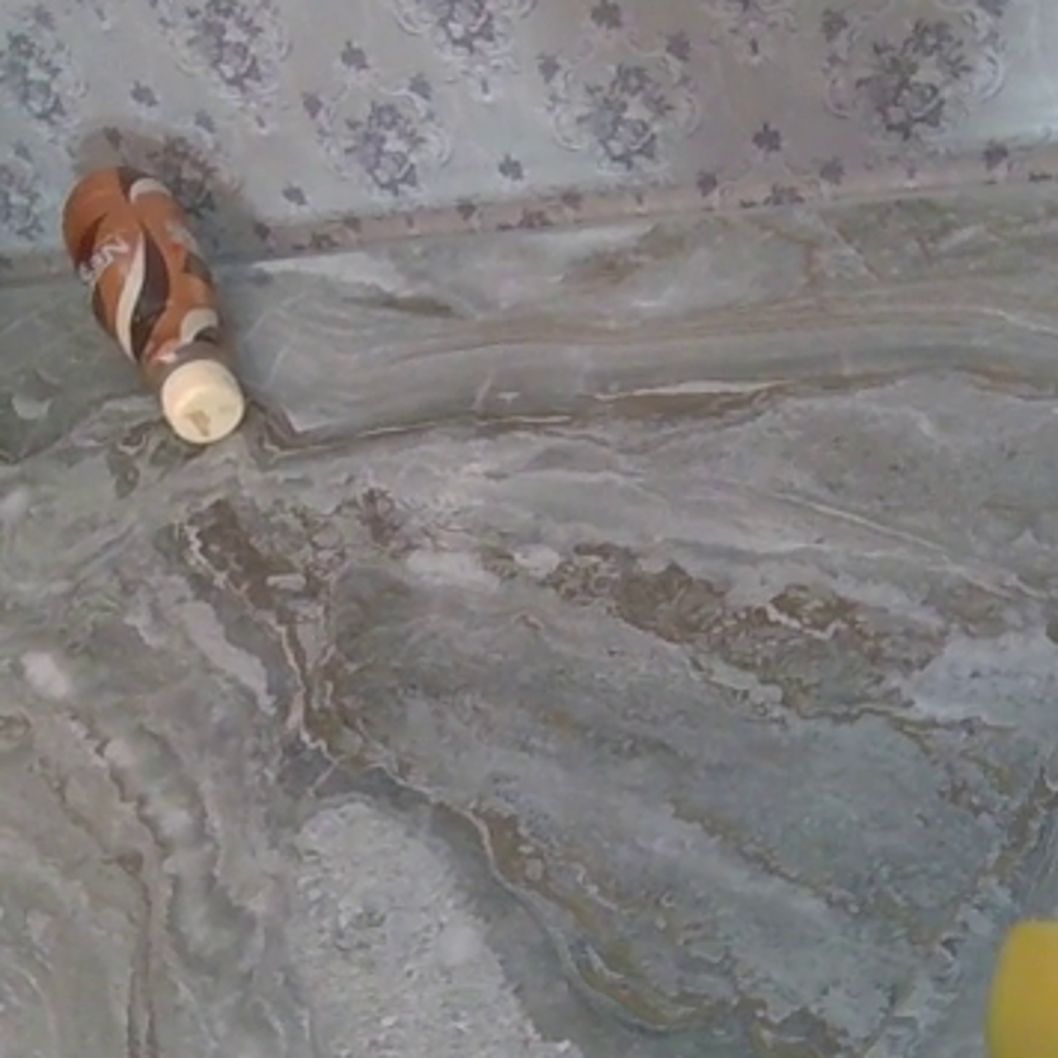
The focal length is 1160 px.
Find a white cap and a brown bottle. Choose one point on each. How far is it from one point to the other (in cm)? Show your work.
White cap: at (203, 402), depth ≈ 47.6 cm
Brown bottle: at (138, 257), depth ≈ 51.1 cm
Gap in the image plane ≈ 7.7 cm
Depth gap = 51.1 - 47.6 = 3.5 cm
Straight-line distance = sqrt(gap in the image plane^2 + depth gap^2) = sqrt(7.7^2 + 3.5^2) = 8.5 cm
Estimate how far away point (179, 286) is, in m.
0.506
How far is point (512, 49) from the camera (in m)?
0.494
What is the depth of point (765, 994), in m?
0.279
